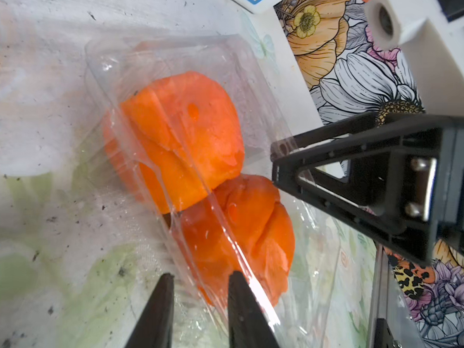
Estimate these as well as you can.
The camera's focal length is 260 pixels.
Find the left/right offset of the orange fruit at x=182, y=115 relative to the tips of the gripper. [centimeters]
left by 1.1
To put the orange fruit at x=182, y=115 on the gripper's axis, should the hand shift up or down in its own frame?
up
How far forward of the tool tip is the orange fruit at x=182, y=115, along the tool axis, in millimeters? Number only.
58
